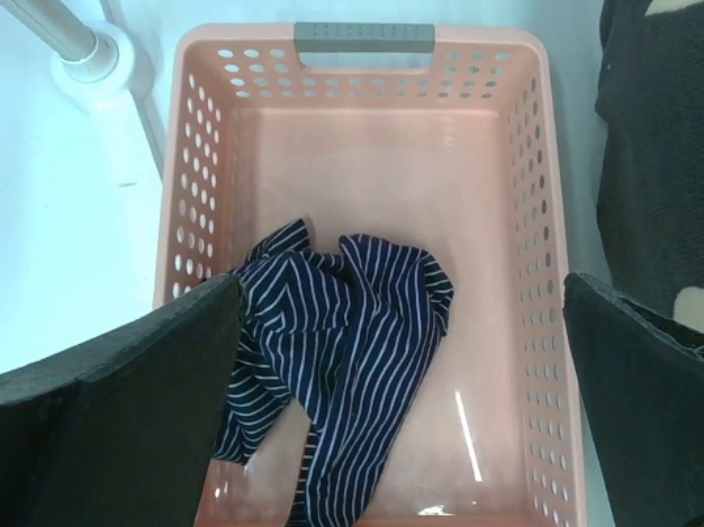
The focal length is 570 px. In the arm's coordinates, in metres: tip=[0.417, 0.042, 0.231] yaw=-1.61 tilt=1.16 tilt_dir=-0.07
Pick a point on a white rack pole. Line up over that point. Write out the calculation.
White rack pole: pixel (84, 58)
Where the gripper would land: (383, 331)
Offset right in the picture ~ -0.187 m
Offset up in the picture ~ 0.166 m
Picture right, in the arm's axes = (cos(yaw), sin(yaw)) = (cos(-1.61), sin(-1.61)) = (-0.039, -0.999)
Picture up, in the arm's axes = (-sin(yaw), cos(yaw)) = (0.999, -0.039)
Move = offset right * picture right + offset up * picture up = -0.187 * (-0.039, -0.999) + 0.166 * (0.999, -0.039) = (0.173, 0.180) m
Goal = tip + move = (0.417, 0.042) + (0.173, 0.180) = (0.590, 0.222) m
Distance to move = sqrt(0.173**2 + 0.180**2) = 0.250 m
Already lined up (within 0.02 m)? 0.250 >= 0.02, so no
